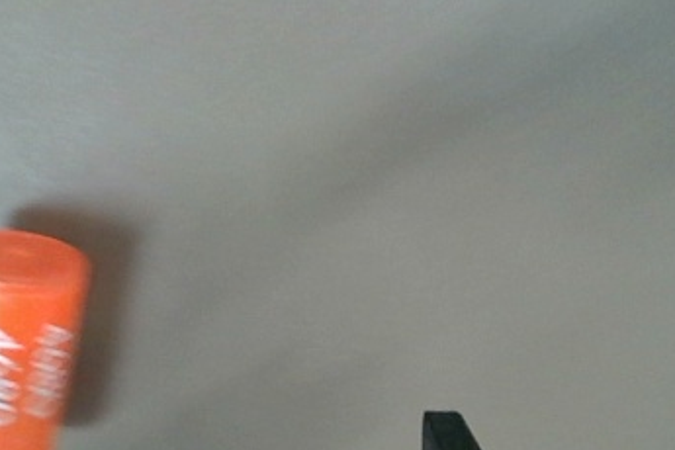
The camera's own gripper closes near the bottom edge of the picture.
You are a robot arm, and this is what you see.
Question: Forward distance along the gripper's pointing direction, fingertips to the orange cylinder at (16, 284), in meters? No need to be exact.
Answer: 0.08

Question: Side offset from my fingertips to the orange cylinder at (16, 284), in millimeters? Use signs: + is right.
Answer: -64

